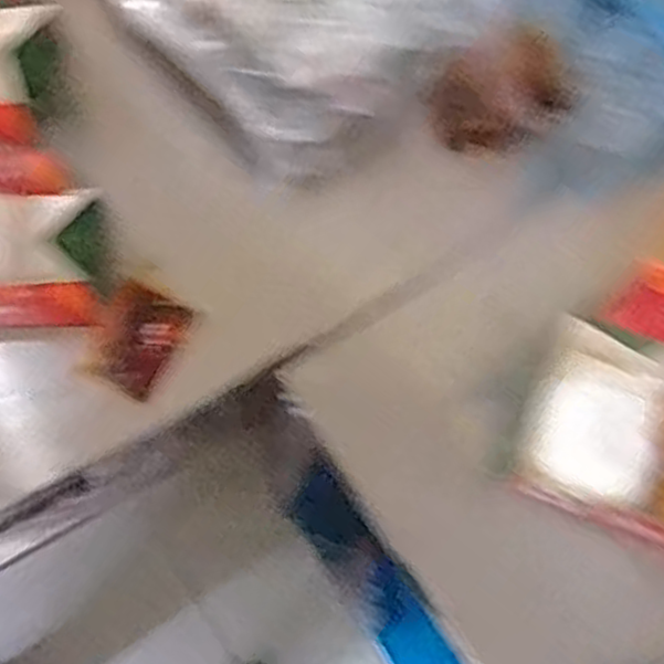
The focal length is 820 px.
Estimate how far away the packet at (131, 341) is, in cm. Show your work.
Opposite edges: (165, 291), (110, 384)
True size ~ 8.5 cm
Size in the image = sqrt((165 - 110)**2 + (384 - 291)**2) = 108 px
Depth = focal length * true size / size in the image = 820 * 8.5 / 108 = 64.5 cm
